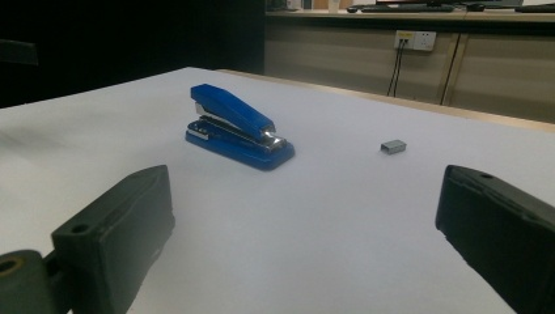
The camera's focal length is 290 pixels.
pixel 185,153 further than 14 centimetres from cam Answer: Yes
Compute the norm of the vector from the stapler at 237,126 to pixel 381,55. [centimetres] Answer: roughly 135.6 centimetres
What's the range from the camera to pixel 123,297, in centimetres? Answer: I'd estimate 6.4 centimetres.
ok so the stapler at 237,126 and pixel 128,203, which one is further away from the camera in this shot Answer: That's the stapler at 237,126.
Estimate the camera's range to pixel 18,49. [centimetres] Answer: Close to 31.8 centimetres.
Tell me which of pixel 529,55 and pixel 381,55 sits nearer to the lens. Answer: Pixel 529,55 is in front.
